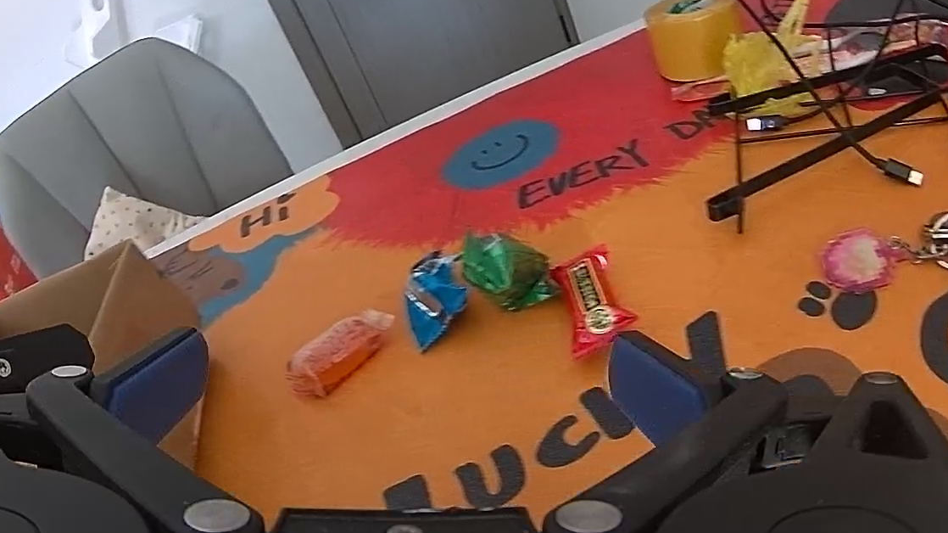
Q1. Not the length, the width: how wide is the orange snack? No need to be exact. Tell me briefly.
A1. I'd say 3 centimetres.

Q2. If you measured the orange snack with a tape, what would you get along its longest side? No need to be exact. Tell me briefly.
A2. 7 centimetres or so.

